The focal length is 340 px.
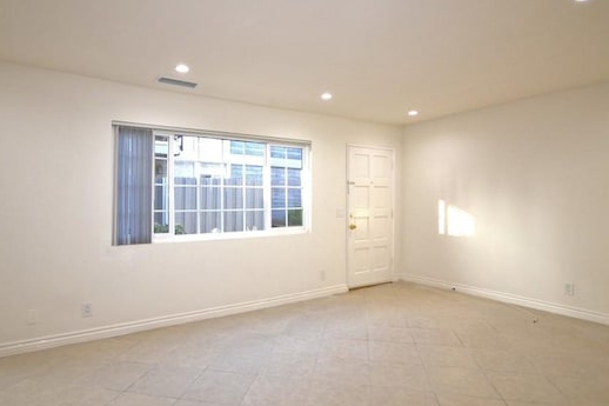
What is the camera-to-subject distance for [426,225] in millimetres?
5513

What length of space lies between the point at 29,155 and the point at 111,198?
2.50 feet

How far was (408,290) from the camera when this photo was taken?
521 centimetres

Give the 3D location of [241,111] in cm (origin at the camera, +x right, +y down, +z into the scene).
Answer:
(-78, -112, 411)

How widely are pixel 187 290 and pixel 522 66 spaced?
3.98 m

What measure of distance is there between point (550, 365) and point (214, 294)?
3.17 m

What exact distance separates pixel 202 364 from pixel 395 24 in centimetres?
296

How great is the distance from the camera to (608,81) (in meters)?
3.79

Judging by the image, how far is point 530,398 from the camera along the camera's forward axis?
2466 millimetres

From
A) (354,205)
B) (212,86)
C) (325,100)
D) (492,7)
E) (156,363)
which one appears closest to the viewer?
(492,7)

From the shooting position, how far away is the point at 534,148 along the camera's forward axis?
4.35 meters

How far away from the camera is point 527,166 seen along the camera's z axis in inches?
174

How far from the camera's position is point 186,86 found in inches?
137

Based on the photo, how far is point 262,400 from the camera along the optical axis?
2.31 meters

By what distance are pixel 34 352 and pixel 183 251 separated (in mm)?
1541

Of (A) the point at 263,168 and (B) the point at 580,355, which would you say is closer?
(B) the point at 580,355

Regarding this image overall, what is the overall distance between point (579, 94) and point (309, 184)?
3.19 metres

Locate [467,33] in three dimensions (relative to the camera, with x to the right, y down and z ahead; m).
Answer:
(1.17, -1.23, 2.54)

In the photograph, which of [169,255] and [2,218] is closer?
[2,218]

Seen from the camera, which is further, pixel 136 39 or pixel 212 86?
pixel 212 86

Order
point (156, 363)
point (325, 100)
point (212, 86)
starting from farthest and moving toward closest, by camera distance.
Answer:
point (325, 100) → point (212, 86) → point (156, 363)

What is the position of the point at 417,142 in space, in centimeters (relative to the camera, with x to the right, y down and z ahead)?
(179, -97, 560)

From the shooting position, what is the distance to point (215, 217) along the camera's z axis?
160 inches
